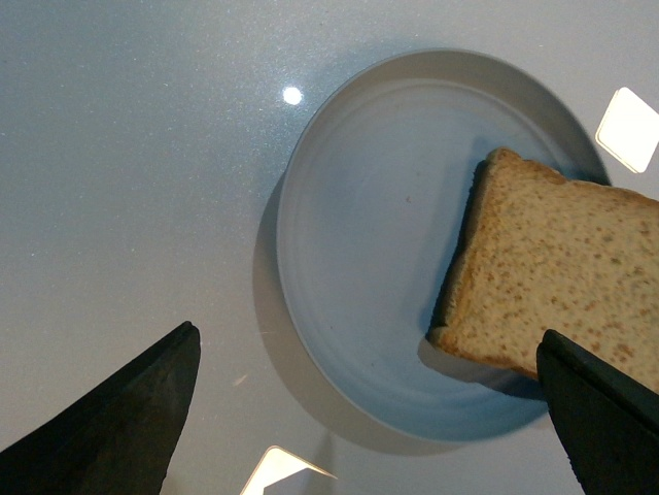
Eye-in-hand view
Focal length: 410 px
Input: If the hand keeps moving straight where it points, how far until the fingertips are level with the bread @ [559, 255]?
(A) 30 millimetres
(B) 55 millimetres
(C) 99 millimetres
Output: (C) 99 millimetres
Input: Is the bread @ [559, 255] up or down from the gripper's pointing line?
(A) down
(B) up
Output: (A) down
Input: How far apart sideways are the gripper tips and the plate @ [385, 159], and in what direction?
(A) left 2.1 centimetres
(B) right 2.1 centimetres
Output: (B) right 2.1 centimetres
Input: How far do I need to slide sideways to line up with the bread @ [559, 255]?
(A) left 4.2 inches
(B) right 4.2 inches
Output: (B) right 4.2 inches
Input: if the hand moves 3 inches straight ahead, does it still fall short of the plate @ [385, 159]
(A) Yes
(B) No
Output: (A) Yes
